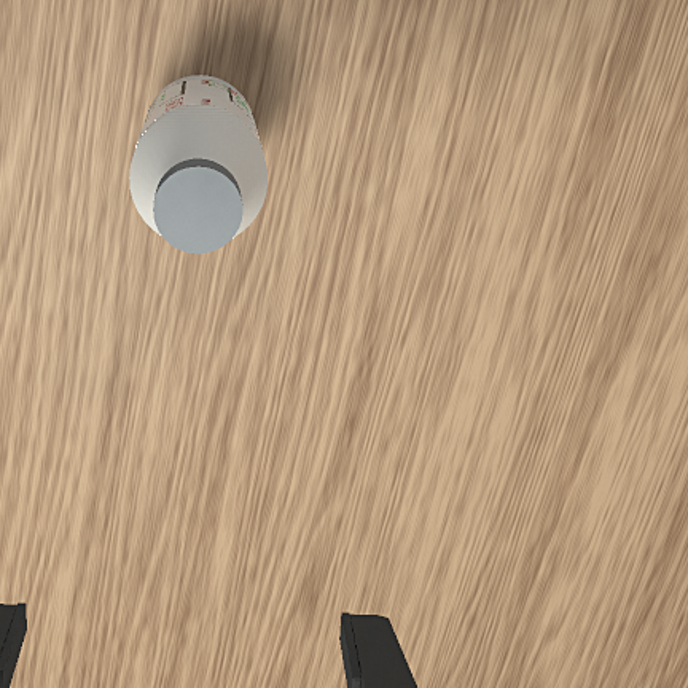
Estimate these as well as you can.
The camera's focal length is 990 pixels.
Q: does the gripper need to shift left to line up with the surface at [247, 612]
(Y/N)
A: N
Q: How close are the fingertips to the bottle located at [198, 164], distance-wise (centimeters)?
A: approximately 18.9 cm
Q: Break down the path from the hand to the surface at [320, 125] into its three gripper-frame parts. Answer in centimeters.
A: right 5.1 cm, then up 3.3 cm, then forward 33.1 cm
